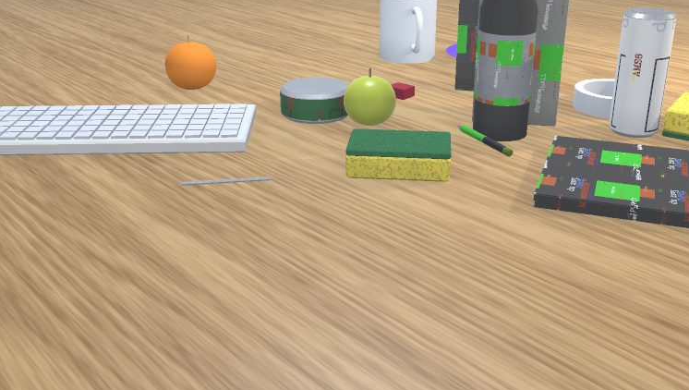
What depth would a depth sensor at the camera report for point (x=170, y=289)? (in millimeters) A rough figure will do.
545 mm

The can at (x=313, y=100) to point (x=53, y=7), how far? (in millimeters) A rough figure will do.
965 mm

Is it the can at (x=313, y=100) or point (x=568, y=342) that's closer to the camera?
point (x=568, y=342)

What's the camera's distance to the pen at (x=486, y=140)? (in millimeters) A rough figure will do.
813 mm

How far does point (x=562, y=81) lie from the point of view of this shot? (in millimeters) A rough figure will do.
1052 mm

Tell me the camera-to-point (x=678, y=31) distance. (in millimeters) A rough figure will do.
1360 mm

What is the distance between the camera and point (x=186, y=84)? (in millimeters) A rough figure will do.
999 mm

